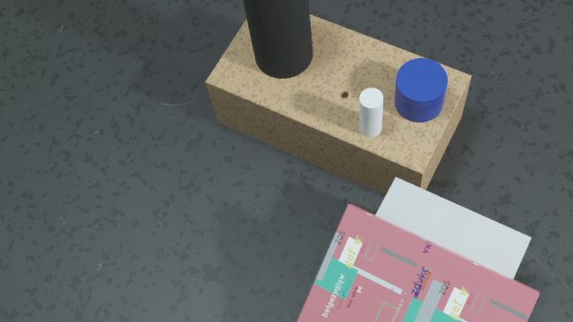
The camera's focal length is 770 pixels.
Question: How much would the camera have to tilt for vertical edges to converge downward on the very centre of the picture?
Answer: Approximately 27 degrees.

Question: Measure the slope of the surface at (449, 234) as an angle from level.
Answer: Approximately 0 degrees.

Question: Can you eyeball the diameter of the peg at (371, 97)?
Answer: Approximately 1 cm.

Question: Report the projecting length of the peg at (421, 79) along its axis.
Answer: Approximately 2 cm.

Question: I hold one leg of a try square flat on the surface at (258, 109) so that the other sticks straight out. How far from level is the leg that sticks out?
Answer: Approximately 1 degree.

